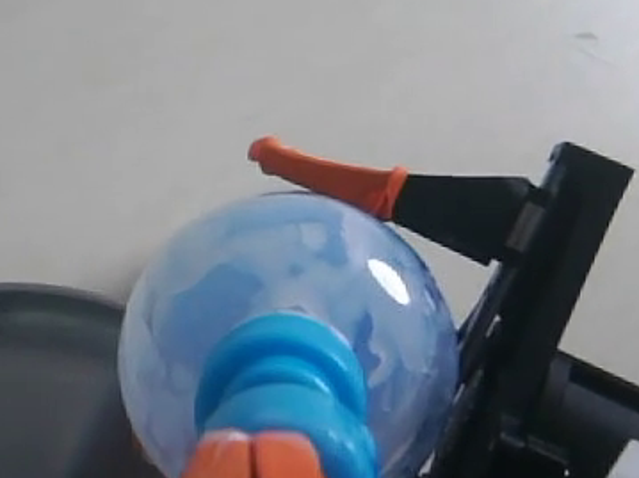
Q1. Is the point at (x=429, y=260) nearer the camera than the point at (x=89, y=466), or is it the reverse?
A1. The point at (x=89, y=466)

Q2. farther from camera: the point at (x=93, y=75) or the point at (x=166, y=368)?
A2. The point at (x=93, y=75)

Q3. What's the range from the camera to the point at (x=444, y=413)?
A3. Approx. 20.6 centimeters

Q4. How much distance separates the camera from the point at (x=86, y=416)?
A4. Approx. 35.8 centimeters

